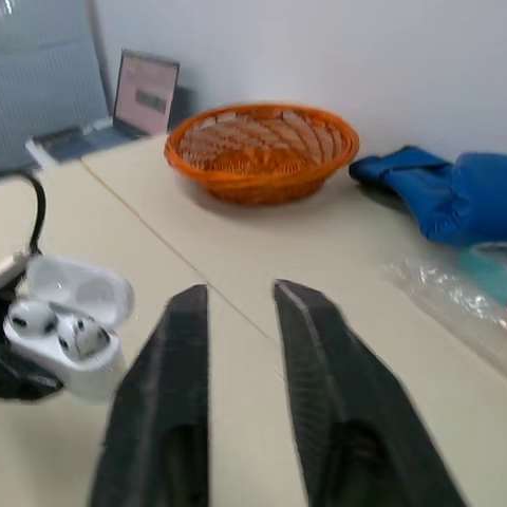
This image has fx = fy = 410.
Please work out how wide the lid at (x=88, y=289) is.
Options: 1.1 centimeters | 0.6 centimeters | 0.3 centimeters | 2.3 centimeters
2.3 centimeters
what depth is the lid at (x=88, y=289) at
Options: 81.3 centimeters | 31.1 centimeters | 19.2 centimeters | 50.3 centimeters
19.2 centimeters
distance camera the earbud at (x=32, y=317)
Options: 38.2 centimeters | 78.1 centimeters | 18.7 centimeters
18.7 centimeters
